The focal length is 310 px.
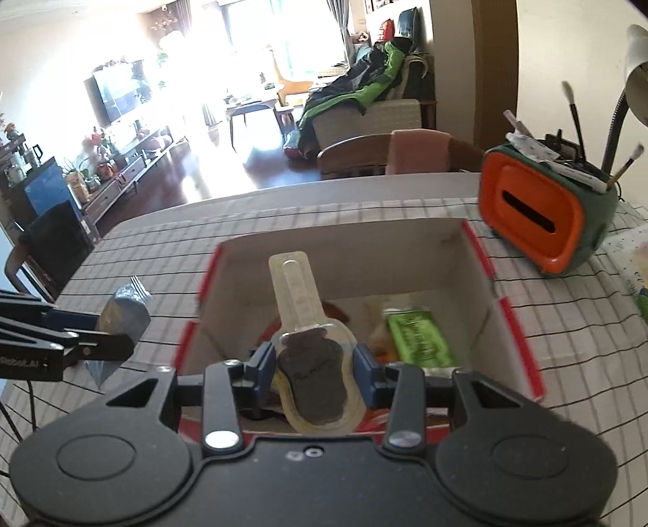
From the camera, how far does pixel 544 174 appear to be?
30.0cm

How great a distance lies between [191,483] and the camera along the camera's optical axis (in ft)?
0.13

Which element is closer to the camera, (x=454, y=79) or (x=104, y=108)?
(x=454, y=79)

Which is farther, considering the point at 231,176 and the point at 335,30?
the point at 335,30

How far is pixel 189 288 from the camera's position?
45.7 centimetres

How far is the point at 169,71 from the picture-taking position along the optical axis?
3.50m

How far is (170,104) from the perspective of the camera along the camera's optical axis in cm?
369.7

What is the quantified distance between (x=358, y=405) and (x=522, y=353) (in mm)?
145

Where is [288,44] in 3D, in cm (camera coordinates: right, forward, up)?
(-50.3, 378.6, 330.2)

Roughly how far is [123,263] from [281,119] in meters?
3.54

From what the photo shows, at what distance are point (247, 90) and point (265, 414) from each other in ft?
13.88

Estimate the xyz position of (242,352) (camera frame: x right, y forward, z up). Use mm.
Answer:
(-98, 353, -106)

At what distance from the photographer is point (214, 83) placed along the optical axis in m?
4.01

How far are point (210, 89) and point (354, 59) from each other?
2.21m

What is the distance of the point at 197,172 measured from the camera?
309.1 centimetres

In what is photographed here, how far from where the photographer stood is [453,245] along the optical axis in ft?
1.09

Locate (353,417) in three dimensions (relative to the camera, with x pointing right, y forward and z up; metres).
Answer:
(0.014, 0.130, -0.071)

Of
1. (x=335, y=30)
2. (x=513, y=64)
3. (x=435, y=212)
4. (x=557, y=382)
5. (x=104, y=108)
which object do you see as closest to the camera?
(x=557, y=382)

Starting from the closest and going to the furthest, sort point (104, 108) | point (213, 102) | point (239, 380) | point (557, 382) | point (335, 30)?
point (239, 380)
point (557, 382)
point (104, 108)
point (335, 30)
point (213, 102)

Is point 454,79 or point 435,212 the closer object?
point 435,212

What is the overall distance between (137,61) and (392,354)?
15.350 ft

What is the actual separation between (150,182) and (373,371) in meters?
3.85

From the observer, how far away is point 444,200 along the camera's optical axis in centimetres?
53.7
